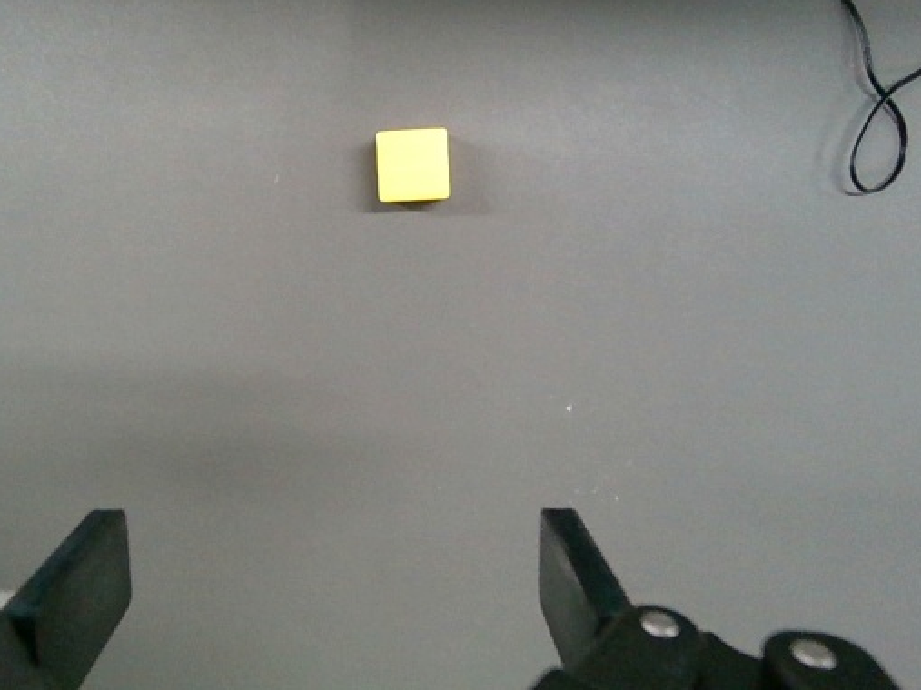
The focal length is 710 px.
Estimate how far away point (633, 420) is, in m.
0.56
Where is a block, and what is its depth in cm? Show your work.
Position in the image: (411, 155)
Opposite edges: (411, 129), (415, 199)
Size in the image = sqrt((415 - 411)^2 + (199 - 129)^2) = 70 px
Physical size: about 5.0 cm
Distance = focal length * physical size / size in the image = 710 * 5.0 / 70 = 50.7 cm
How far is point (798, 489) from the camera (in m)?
0.56
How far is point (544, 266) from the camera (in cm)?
55.0
